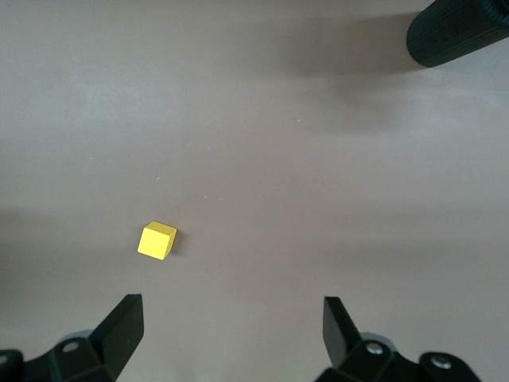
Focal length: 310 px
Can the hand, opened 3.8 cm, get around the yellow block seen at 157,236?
Nope
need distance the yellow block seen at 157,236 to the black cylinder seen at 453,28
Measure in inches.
~21.7 in
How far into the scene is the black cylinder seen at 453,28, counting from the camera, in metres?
~0.407 m
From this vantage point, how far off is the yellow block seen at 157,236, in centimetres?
~55.2 cm
